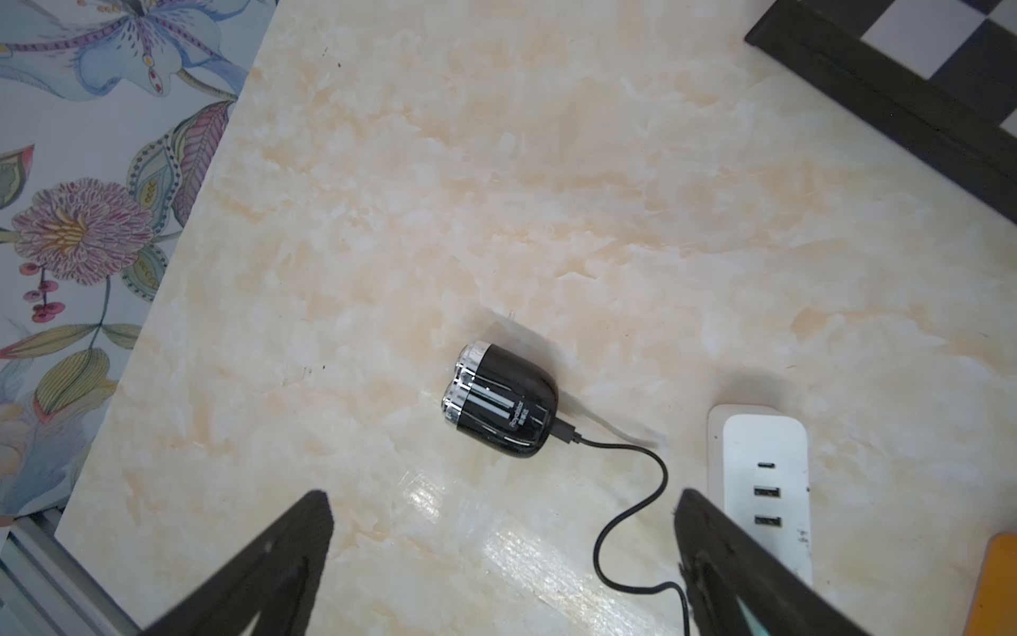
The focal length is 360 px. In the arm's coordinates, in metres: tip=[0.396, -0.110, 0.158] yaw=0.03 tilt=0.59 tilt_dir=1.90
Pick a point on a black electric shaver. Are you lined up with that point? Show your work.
Black electric shaver: at (500, 407)
Going straight down, the gripper lands at: (544, 419)
Error right in the image ≈ -0.026 m
Error up in the image ≈ 0.007 m
Image right, in the arm's axes = (cos(yaw), sin(yaw)) = (cos(0.03), sin(0.03)) = (1.000, 0.030)
Image up, in the arm's axes = (-sin(yaw), cos(yaw)) = (-0.030, 1.000)
Move = error right * image right + error up * image up = -0.026 * (1.000, 0.030) + 0.007 * (-0.030, 1.000) = (-0.026, 0.006) m
New position = tip + move = (0.396, -0.110) + (-0.026, 0.006) = (0.370, -0.104) m
Length of the move = sqrt((-0.026)^2 + 0.006^2) = 0.027 m
Lined up (within 0.02 m)? 0.027 >= 0.02, so no
